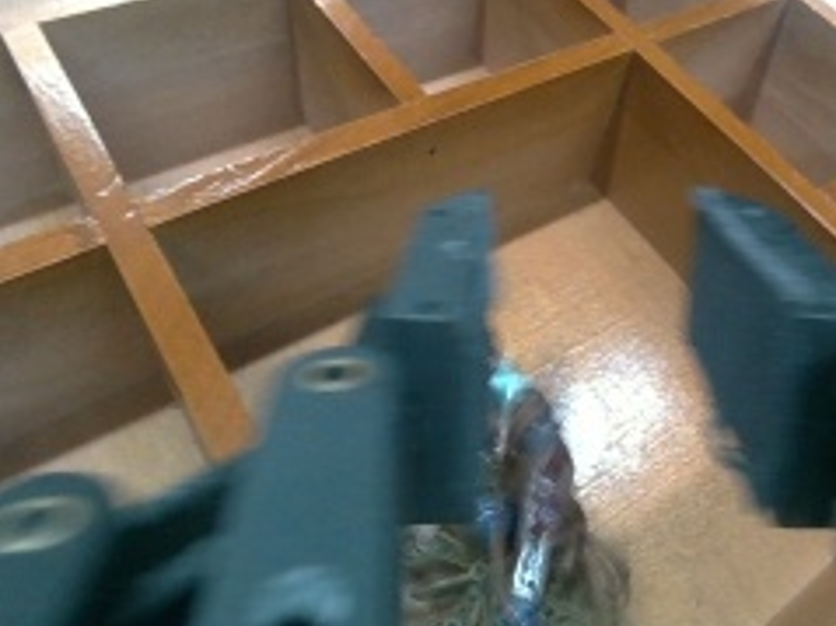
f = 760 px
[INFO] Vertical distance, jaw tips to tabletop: 7.7 cm
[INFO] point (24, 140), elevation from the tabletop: 2.5 cm
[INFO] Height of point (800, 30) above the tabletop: 4.5 cm
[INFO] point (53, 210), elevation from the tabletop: 0.0 cm
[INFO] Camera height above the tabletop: 16.6 cm
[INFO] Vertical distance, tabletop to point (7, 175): 1.6 cm
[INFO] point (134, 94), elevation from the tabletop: 2.8 cm
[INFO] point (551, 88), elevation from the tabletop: 5.0 cm
